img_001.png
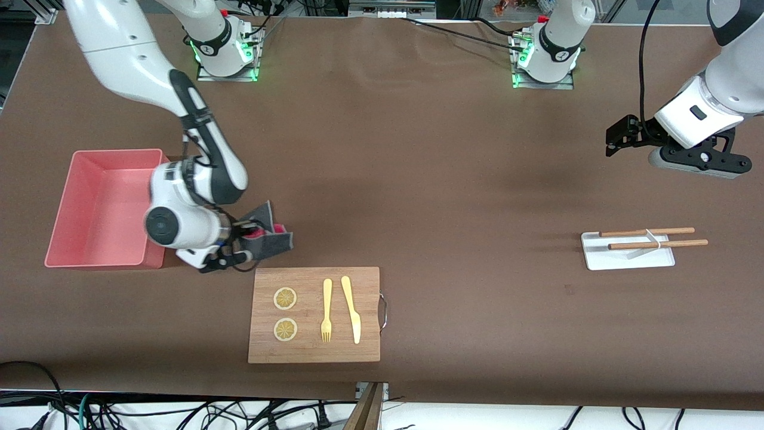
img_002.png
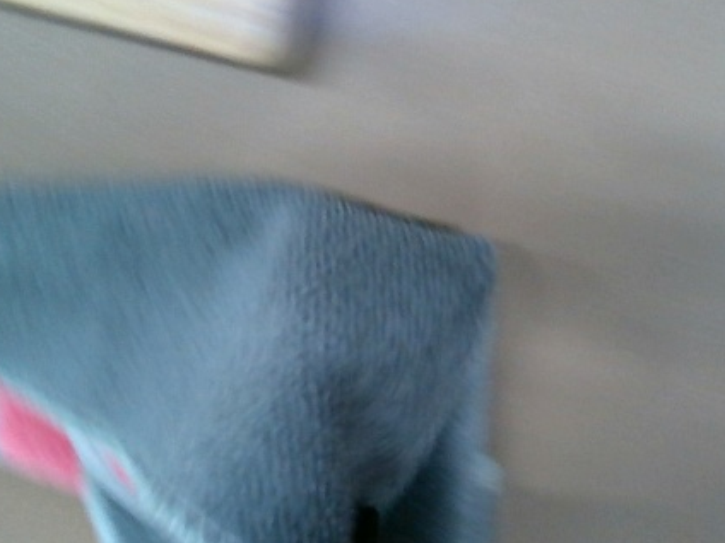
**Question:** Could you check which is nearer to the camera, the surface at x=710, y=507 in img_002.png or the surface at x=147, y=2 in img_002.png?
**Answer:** surface at x=147, y=2 in img_002.png

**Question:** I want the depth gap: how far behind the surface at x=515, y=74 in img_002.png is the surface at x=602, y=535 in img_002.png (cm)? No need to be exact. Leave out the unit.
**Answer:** 3

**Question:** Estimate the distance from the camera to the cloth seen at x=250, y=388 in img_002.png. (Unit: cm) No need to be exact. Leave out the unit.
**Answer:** 13

